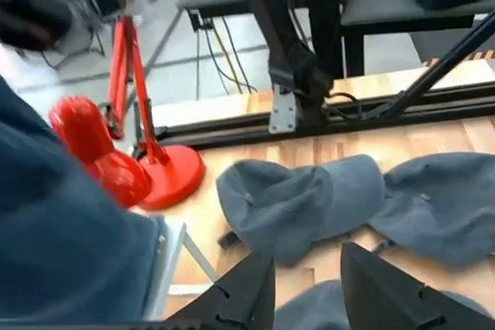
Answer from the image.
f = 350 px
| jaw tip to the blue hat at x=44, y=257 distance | 9.3 inches. |
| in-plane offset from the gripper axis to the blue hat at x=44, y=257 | Left by 7.2 inches, then down by 3.0 inches. |
